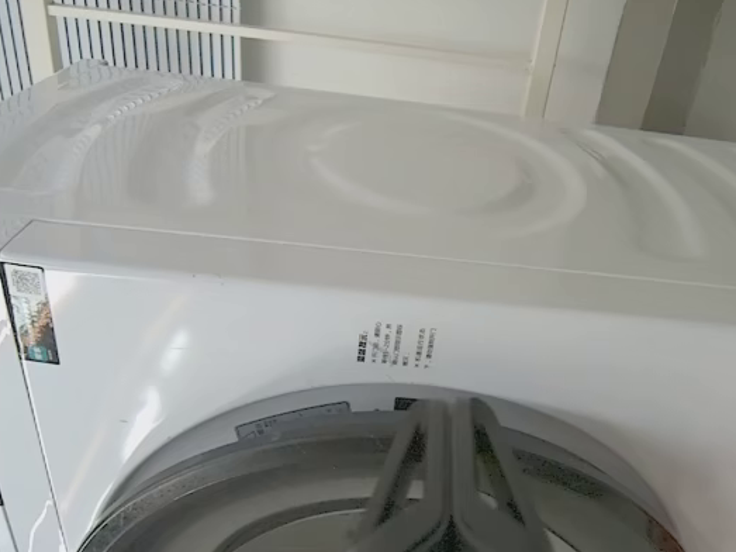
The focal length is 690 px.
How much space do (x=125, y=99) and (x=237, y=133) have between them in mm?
136

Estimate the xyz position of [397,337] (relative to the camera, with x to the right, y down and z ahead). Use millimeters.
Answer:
(17, 37, 410)

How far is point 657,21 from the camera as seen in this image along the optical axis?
110.4 cm

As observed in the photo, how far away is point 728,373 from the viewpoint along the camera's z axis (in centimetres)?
41.8

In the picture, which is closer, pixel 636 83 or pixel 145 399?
pixel 145 399

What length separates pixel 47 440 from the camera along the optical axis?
0.463 meters

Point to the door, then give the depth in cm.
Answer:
[163, 532], 44.4 cm

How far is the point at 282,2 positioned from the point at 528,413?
975 mm

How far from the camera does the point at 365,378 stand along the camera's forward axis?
421mm

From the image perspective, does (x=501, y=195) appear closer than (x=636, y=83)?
Yes

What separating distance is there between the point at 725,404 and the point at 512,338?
0.154 metres

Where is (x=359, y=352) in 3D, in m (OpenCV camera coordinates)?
(-0.006, 0.047, 0.414)

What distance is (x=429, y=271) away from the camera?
443mm

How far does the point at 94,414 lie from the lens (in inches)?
17.67

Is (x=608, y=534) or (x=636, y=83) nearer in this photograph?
(x=608, y=534)

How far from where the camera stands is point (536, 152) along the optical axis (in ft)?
2.278

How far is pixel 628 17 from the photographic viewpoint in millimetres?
1148

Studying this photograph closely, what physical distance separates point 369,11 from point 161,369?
0.921 meters
